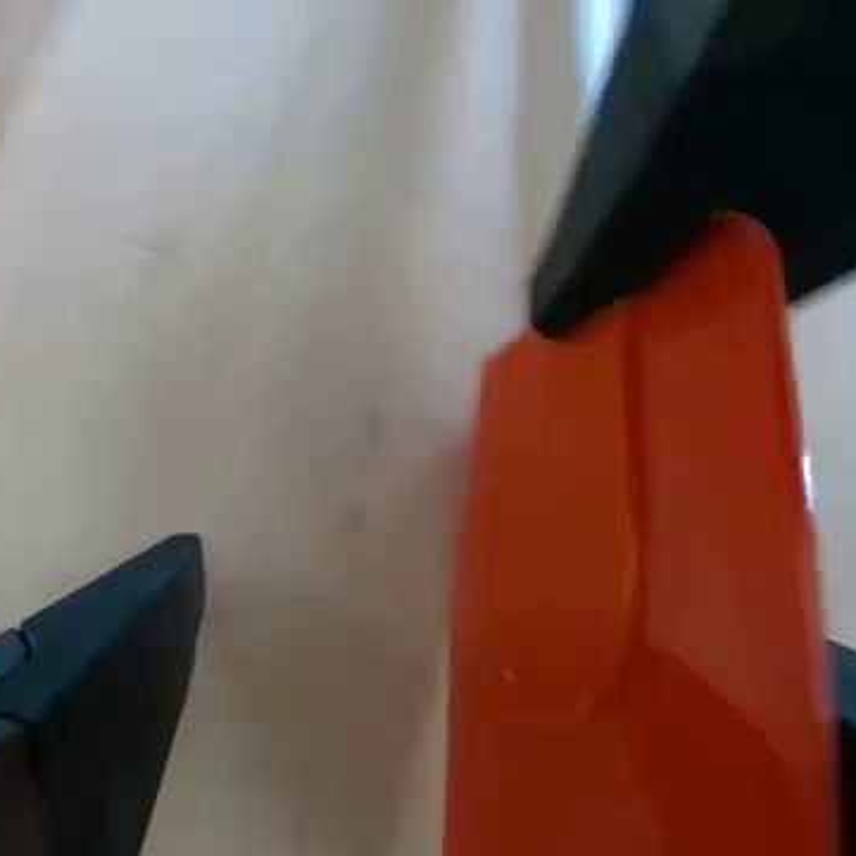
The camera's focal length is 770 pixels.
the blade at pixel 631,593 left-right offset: 0.02 m right
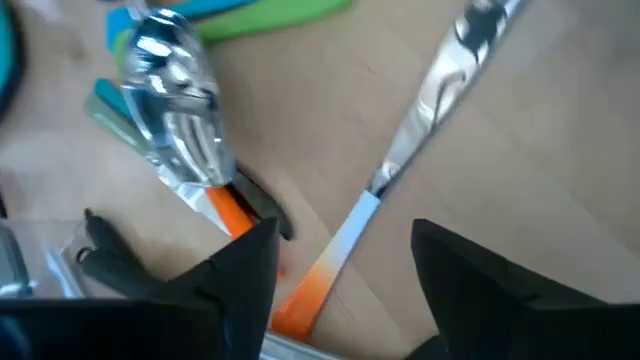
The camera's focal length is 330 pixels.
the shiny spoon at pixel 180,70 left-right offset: 0.09 m left
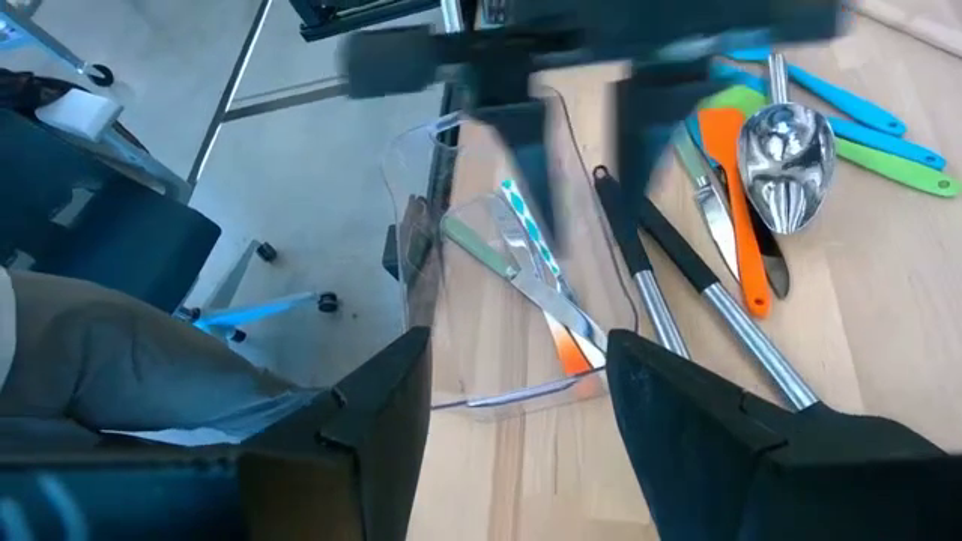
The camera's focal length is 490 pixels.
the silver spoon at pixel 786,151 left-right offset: 0.24 m right
